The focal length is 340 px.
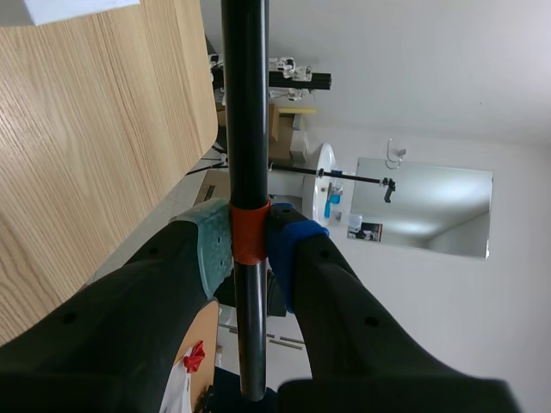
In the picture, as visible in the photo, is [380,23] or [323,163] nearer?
[380,23]

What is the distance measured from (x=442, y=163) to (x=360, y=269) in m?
0.924

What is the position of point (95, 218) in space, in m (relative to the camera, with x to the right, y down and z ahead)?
(-0.210, 0.016, 0.379)

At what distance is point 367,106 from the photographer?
2.162 meters

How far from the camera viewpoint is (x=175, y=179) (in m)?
0.526

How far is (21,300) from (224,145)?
2.008 metres

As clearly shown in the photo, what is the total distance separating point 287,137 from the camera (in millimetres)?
2356

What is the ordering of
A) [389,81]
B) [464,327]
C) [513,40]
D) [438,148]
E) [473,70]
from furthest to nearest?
[438,148] → [464,327] → [389,81] → [473,70] → [513,40]

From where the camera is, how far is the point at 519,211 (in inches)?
84.40

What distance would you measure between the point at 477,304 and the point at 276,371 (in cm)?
136.9

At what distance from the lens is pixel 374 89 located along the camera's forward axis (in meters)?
1.980

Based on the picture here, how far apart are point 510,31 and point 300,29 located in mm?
908

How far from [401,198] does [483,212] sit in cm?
52.3

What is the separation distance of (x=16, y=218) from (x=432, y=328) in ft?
7.704

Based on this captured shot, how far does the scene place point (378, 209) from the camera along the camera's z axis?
2361 mm

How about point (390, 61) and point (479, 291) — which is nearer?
point (390, 61)

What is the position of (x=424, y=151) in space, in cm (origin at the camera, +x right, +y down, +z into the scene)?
(100.2, -37.0, 234.9)

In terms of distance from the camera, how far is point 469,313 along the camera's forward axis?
2112mm

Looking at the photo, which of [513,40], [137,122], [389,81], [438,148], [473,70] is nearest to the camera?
[137,122]

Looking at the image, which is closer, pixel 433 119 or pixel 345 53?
pixel 345 53

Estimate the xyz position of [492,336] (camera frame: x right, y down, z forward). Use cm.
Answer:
(131.3, 82.0, 205.9)

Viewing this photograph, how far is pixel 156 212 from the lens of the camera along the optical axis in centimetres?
172.7

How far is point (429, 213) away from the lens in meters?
2.283
